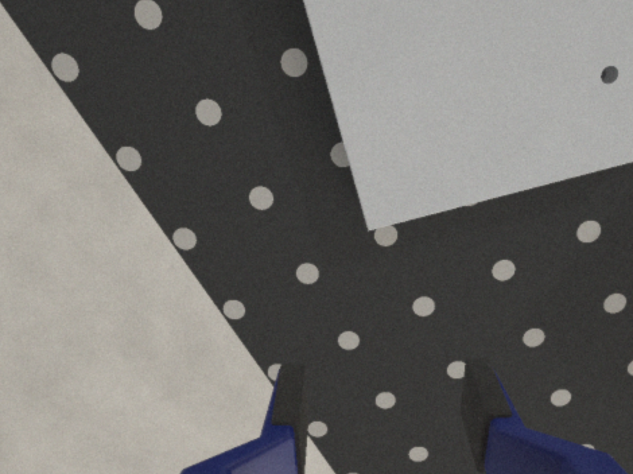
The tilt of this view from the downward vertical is 20 deg.
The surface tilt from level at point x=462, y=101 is 0 deg.
